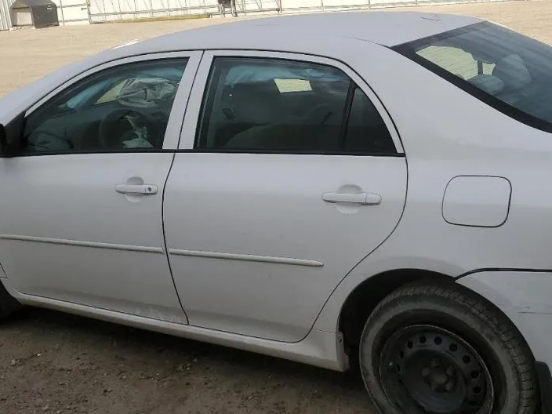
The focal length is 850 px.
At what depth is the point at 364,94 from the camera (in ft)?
10.9

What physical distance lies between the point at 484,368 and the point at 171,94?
185 cm

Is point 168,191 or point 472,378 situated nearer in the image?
point 472,378

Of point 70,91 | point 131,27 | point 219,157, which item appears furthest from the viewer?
point 131,27

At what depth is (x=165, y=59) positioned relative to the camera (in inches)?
157

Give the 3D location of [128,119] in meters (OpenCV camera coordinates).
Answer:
(-0.69, -0.41, 4.09)

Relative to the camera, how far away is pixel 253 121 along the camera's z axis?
3.65 meters

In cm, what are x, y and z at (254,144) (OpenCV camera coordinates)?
(-9, -26, 360)

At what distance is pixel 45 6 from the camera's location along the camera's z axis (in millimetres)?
51686

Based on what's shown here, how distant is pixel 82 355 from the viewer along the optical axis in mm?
4582

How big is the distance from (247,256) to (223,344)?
0.55 metres

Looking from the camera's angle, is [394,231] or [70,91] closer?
[394,231]

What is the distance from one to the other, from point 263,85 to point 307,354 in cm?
116

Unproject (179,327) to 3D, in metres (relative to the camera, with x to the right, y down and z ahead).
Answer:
(-0.44, 0.56, 3.99)

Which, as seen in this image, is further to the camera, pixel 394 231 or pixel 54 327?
pixel 54 327

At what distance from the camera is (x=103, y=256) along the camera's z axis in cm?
407

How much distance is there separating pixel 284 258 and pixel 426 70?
92cm

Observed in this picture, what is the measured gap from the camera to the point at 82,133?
4.24 metres

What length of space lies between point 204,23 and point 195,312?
109 ft

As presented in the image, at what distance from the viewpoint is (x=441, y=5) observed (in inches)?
1434

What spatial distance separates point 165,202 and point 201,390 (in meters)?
0.93

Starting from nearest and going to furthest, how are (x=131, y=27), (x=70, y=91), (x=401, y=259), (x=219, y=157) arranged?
(x=401, y=259)
(x=219, y=157)
(x=70, y=91)
(x=131, y=27)

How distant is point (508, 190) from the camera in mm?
2885
